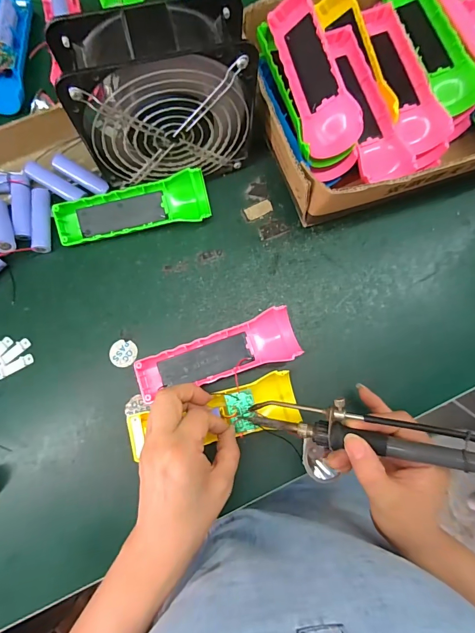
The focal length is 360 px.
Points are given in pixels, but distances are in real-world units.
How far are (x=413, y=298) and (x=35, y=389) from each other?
1.294 feet

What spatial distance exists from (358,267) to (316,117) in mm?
150

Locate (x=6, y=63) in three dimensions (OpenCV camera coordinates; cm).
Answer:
(-25.6, -28.0, 39.4)

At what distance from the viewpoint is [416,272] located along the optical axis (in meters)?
0.375

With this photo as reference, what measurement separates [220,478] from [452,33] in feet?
1.552

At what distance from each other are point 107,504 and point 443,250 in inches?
16.70

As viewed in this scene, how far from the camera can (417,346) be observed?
370mm

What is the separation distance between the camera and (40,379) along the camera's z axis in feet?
1.151

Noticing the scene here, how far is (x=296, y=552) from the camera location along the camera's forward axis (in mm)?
241

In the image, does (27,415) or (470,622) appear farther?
(27,415)

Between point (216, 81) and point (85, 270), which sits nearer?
point (216, 81)

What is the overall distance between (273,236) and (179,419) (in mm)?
213

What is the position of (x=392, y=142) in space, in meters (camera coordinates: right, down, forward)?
(0.148, -0.166, 0.340)

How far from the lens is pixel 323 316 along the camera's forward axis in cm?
36.5

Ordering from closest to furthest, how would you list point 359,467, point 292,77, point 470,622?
point 470,622 < point 359,467 < point 292,77

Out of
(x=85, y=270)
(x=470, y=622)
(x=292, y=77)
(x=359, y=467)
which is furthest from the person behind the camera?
(x=85, y=270)

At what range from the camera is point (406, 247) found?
380 mm

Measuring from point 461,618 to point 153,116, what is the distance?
0.386 metres

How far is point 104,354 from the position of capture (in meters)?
0.356

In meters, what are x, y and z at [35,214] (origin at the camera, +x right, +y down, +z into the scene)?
(-0.210, -0.106, 0.369)

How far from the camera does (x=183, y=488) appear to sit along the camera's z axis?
0.800ft

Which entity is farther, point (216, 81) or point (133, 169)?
point (133, 169)

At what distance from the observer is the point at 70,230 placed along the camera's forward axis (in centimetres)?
37.4
